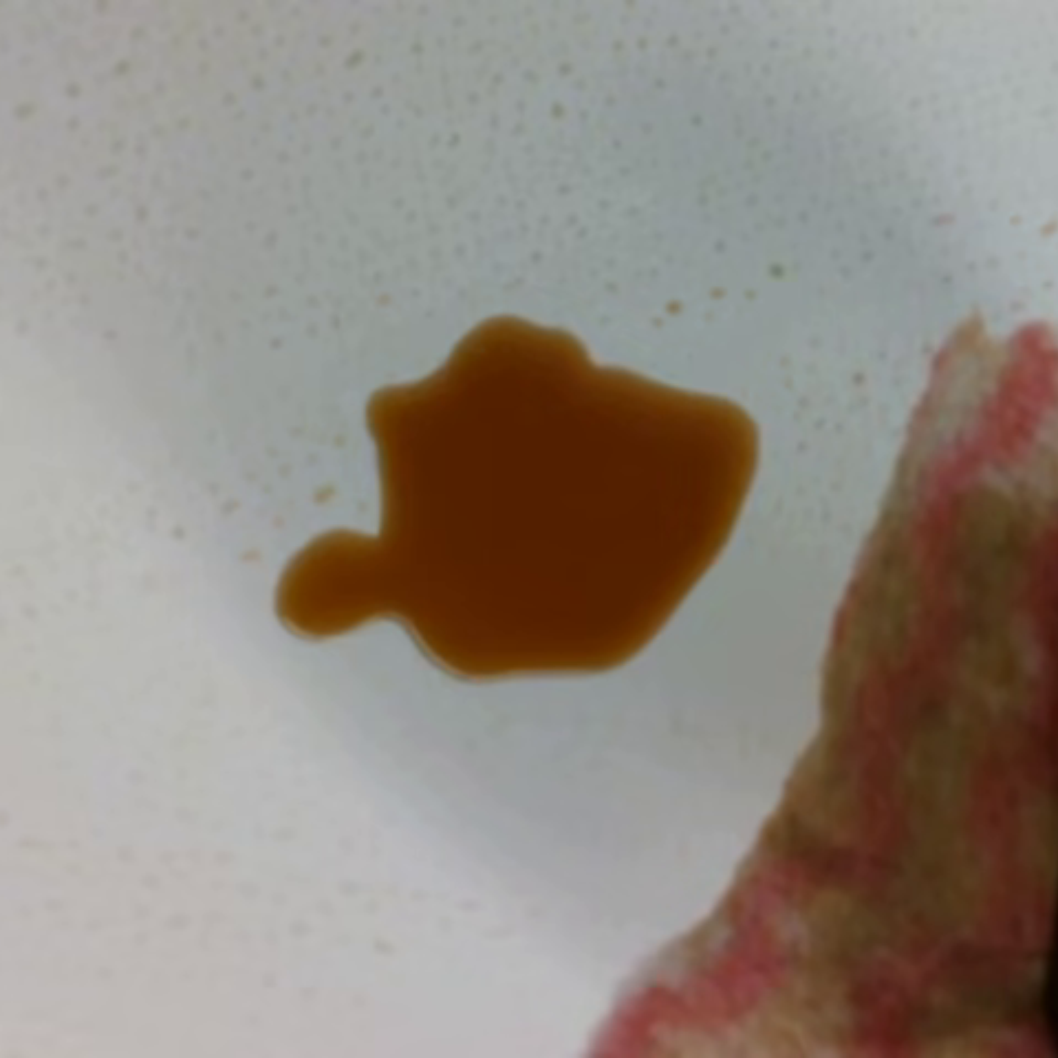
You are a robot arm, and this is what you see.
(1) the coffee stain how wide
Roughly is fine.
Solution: Just about 5 cm.
